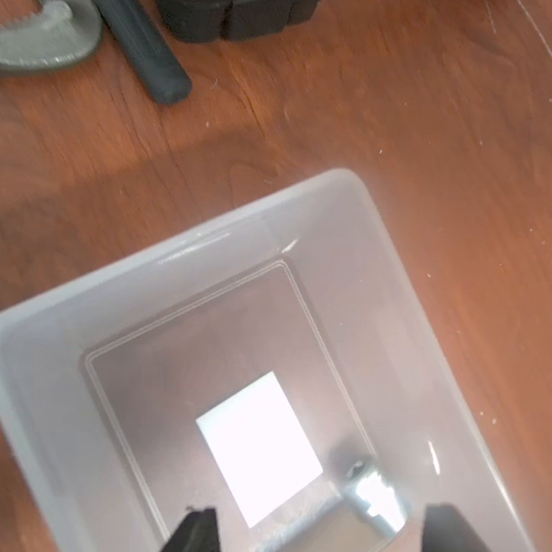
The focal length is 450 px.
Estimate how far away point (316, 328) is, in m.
0.205
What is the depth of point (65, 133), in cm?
18.7
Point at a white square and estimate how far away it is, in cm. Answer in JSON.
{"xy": [257, 445], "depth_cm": 18.7}
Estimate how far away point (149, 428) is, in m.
0.176
